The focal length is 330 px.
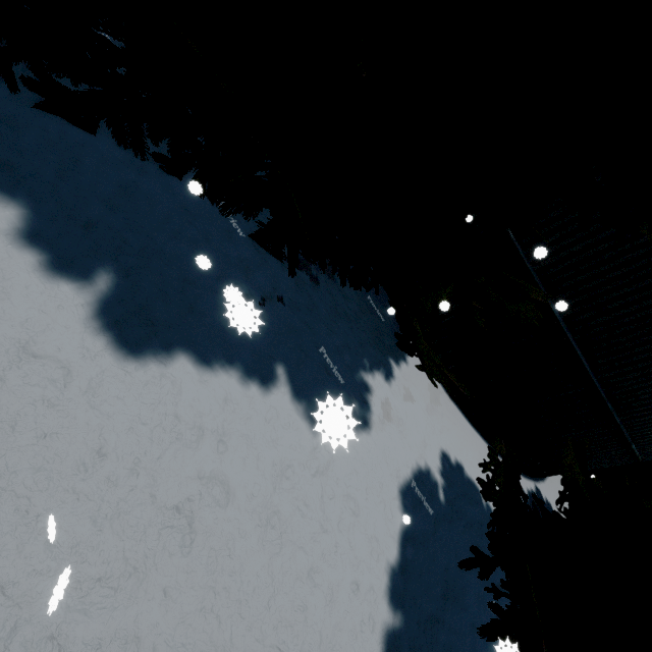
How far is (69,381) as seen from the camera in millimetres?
2324

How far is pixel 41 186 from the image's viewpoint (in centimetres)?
277

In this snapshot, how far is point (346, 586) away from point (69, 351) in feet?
11.1

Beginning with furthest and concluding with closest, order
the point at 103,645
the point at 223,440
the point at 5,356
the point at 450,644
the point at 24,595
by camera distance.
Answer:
the point at 450,644, the point at 223,440, the point at 5,356, the point at 103,645, the point at 24,595

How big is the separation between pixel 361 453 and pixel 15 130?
4947 millimetres

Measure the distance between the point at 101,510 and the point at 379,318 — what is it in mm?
5605

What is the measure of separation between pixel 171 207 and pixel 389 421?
14.4 feet

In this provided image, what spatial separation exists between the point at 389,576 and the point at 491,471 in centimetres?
276

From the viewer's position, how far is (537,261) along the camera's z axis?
6293 millimetres

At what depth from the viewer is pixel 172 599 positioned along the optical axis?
2.22m

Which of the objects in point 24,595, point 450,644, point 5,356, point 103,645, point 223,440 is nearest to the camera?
point 24,595

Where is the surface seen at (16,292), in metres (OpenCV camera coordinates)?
(-2.20, -0.24, 2.32)

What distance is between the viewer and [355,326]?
19.4 feet

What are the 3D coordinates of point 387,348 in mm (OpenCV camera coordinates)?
(1237, 460, 6543)

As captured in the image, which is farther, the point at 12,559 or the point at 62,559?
the point at 62,559

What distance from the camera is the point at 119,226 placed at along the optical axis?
318 centimetres

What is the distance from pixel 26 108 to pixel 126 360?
2.55 m

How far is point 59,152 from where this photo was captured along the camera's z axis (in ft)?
9.91

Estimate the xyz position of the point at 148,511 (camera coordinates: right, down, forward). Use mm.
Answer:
(-1274, 1332, 2336)

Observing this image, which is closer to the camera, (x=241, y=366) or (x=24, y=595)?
(x=24, y=595)

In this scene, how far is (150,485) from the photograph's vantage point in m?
2.42

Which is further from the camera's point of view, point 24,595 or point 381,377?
point 381,377

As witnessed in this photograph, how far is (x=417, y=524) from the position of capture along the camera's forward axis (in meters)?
4.71
